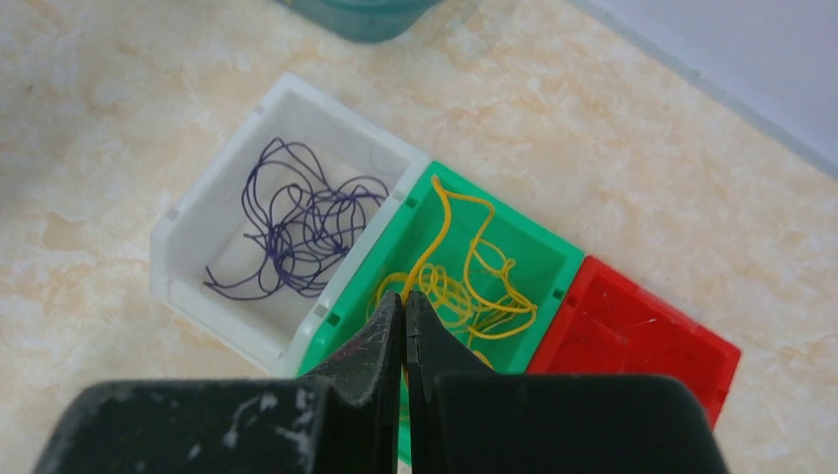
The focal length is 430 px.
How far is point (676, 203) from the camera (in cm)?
38.3
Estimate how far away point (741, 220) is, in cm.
38.4
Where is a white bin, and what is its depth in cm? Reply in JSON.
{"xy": [266, 328], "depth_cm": 31.6}
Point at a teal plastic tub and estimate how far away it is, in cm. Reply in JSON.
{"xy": [548, 259], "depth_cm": 29.4}
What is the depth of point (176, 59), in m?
0.376
